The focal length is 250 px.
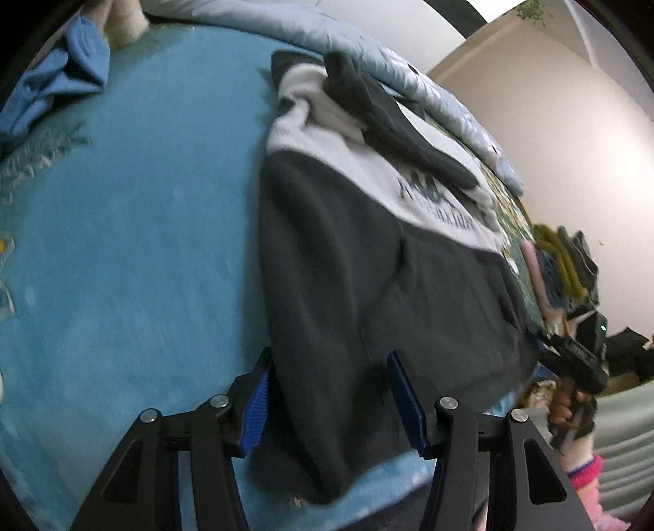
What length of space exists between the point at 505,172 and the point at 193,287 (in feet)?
3.769

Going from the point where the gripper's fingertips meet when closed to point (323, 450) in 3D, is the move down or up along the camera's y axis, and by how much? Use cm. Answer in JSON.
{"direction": "down", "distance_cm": 3.8}

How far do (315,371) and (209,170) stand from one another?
14.0cm

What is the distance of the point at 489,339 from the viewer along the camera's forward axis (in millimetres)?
209

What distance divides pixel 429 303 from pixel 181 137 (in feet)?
0.735

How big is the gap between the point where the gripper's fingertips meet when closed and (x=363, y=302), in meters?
0.036

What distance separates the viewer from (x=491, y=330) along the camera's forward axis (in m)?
0.218

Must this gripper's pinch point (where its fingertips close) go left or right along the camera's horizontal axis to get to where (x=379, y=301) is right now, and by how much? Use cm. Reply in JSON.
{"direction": "right", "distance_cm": 2.9}

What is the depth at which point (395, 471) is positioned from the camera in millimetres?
132

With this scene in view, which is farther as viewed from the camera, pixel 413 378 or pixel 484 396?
pixel 484 396

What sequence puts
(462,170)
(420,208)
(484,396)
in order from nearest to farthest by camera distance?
(484,396) → (420,208) → (462,170)

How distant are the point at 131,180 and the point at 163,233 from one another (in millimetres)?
48

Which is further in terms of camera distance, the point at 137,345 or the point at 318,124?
the point at 318,124

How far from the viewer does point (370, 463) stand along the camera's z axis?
110 millimetres

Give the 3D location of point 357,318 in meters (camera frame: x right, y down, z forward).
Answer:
(0.014, 0.017, 0.133)

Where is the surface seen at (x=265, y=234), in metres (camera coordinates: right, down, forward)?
(-0.034, -0.027, 0.125)

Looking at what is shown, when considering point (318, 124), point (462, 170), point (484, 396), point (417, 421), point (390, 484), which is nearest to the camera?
point (417, 421)

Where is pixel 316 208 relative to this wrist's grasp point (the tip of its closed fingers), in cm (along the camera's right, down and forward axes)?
(-0.8, -7.7, 0.1)

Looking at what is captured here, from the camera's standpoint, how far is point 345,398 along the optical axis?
0.111m

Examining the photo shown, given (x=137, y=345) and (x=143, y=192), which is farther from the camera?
(x=143, y=192)

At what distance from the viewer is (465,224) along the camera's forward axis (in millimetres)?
273

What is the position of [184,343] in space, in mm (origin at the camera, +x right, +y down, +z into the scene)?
(-68, 26, 99)

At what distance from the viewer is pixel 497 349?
0.210m

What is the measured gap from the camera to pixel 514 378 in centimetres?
21.5

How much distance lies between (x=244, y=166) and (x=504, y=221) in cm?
63.3

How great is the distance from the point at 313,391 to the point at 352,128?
226 millimetres

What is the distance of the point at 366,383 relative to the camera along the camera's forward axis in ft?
0.396
